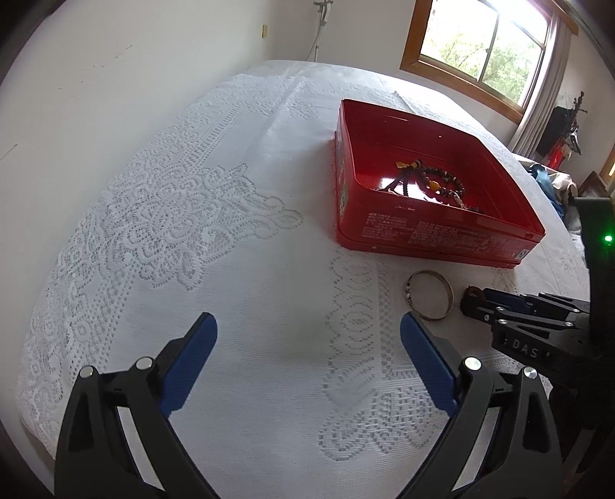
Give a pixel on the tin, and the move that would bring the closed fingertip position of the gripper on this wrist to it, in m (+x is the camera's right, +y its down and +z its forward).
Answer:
[423, 230], offset (0.097, -0.055, 0.054)

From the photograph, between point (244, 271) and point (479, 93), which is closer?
point (244, 271)

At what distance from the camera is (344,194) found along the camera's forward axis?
198mm

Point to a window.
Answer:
[480, 46]

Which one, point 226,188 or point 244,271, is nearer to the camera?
point 244,271

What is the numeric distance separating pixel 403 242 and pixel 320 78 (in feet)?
2.30

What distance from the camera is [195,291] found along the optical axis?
0.17 m

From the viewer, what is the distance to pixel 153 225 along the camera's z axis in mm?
213

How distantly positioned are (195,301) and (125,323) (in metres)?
0.07

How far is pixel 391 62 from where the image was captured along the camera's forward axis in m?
1.32

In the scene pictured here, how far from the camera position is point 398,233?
19.1 cm

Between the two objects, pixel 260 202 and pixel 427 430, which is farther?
pixel 260 202

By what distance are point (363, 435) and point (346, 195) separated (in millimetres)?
179

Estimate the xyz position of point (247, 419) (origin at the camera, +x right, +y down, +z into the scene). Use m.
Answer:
(-0.040, 0.109, 0.124)

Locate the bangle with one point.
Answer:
(428, 299)

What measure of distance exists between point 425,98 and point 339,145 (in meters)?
0.76

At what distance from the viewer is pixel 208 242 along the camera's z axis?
206 millimetres

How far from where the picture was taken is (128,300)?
0.529 ft

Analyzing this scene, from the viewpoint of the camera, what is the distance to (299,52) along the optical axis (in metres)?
1.23

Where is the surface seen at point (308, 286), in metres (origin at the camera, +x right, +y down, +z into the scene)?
(0.000, 0.026, 0.187)
